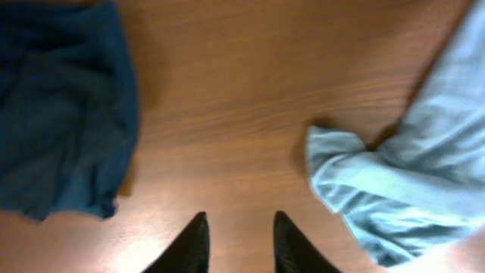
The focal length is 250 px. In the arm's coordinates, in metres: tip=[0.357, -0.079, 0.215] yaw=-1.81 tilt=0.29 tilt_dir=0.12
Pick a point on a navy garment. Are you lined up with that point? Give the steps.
Navy garment: pixel (61, 106)
Spot straight below the gripper: (260, 131)
Error right in the picture ≈ -0.206 m
Error up in the picture ≈ 0.034 m
Picture right, in the arm's axes = (cos(yaw), sin(yaw)) = (cos(-1.81), sin(-1.81)) = (-0.237, -0.972)
Picture up, in the arm's axes = (-sin(yaw), cos(yaw)) = (0.972, -0.237)
Move = error right × picture right + error up × picture up = -0.206 × (-0.237, -0.972) + 0.034 × (0.972, -0.237) = (0.082, 0.192) m
Target = tip + move = (0.357, -0.079) + (0.082, 0.192) = (0.439, 0.113) m
Distance to move = √(0.082² + 0.192²) = 0.209 m
Lined up (within 0.02 m)? 0.209 ≥ 0.02, so no
